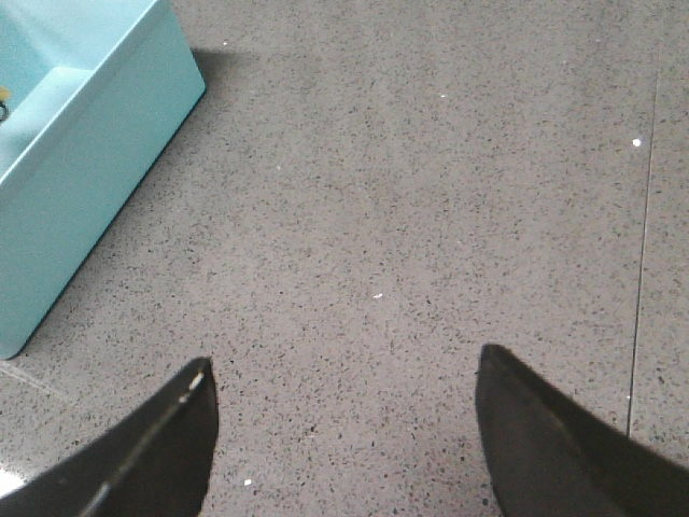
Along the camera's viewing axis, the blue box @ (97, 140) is 413 mm out.
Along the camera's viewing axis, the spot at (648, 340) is 301 mm out.
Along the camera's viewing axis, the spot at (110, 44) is 534 mm out.
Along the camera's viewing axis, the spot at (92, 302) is 412 mm out.
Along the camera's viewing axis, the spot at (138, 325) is 390 mm out.
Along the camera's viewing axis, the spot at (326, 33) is 531 mm out.
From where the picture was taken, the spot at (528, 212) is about 365 mm away.
